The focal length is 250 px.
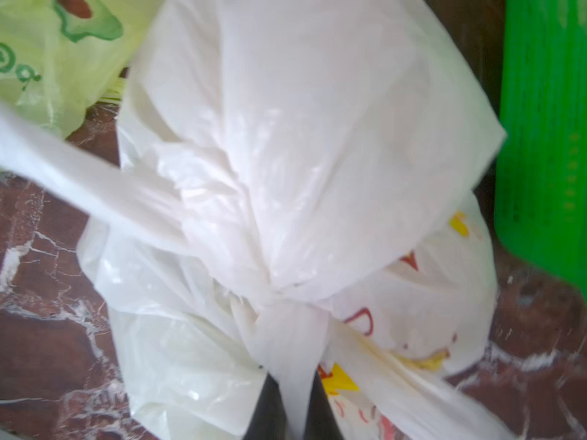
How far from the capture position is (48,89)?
5.25 inches

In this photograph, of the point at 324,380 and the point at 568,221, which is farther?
the point at 568,221

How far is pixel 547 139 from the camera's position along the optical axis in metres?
0.15

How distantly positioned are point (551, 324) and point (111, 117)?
1.383ft

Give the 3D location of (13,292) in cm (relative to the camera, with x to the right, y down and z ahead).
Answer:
(-21.3, 5.2, 18.4)

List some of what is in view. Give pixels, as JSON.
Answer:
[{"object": "knot", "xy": [282, 307]}]

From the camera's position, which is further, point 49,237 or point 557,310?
point 557,310

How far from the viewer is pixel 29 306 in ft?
0.61

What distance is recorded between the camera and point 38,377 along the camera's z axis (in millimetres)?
192

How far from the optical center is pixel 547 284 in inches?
9.27

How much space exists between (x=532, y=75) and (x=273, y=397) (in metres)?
0.23

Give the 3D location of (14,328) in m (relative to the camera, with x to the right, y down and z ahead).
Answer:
(-0.215, 0.078, 0.186)

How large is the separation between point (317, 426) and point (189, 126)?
0.255 ft

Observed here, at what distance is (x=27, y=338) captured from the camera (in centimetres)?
18.8

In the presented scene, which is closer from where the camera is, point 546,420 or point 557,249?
point 557,249

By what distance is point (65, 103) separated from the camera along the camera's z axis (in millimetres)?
136

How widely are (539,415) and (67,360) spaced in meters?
0.44

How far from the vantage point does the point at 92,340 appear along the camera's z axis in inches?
7.64
